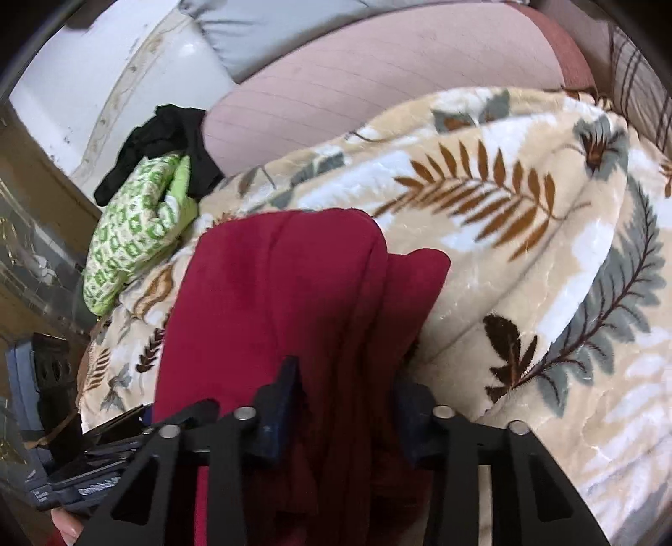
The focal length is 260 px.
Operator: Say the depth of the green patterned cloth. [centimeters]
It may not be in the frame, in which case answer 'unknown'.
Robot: 37.6 centimeters
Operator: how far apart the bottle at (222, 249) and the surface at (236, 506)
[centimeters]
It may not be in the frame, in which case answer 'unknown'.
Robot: unknown
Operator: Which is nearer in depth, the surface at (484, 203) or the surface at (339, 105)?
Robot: The surface at (484, 203)
